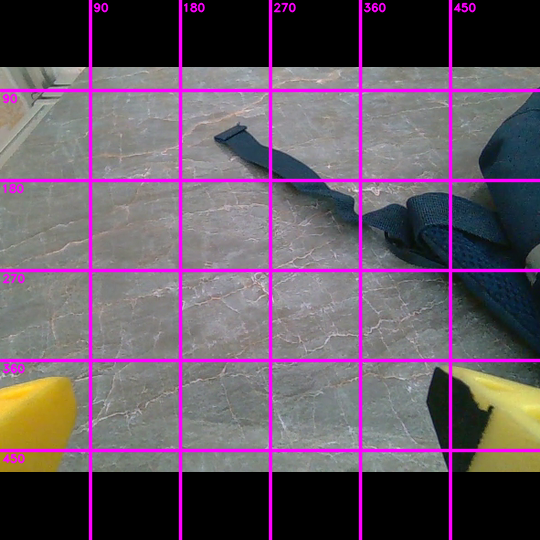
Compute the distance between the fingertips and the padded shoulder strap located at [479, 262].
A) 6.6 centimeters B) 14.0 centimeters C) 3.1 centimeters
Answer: B) 14.0 centimeters
